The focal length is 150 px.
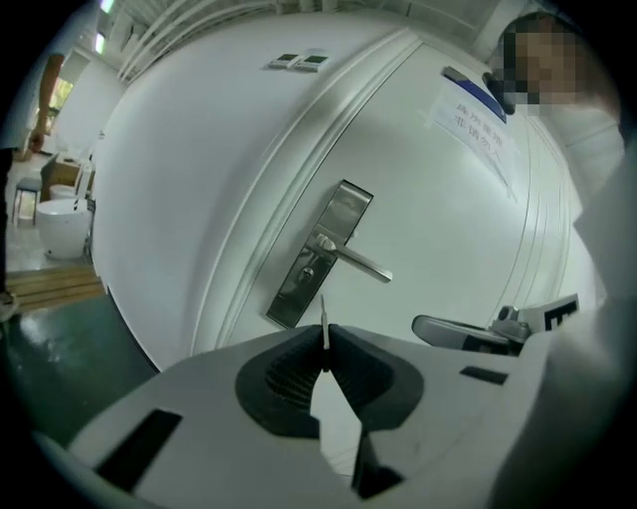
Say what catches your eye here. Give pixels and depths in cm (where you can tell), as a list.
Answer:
- paper notice (468, 103)
- lever handle (360, 264): 22.5 cm
- key (323, 315)
- lock plate (318, 253): 28.0 cm

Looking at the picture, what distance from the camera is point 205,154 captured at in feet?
1.04

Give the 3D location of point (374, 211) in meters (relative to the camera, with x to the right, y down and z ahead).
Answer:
(0.105, -0.082, 0.279)

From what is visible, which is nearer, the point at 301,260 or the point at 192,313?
the point at 301,260

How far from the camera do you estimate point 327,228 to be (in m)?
0.28

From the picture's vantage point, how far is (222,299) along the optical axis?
30.8cm

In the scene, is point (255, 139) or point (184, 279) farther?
point (184, 279)

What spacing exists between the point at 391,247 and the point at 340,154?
0.714ft

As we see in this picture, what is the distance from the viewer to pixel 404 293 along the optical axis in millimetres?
278

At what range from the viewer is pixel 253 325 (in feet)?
1.04

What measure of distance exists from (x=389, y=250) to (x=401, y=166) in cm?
18.0

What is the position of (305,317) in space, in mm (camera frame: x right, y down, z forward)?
(-34, 137, 302)

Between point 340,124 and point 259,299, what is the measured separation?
0.43 meters

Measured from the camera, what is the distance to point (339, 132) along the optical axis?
0.28 m

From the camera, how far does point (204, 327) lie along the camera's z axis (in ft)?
1.04

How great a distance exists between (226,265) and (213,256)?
0.04m

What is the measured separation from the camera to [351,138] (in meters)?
0.28

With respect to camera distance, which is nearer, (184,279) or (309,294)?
(309,294)
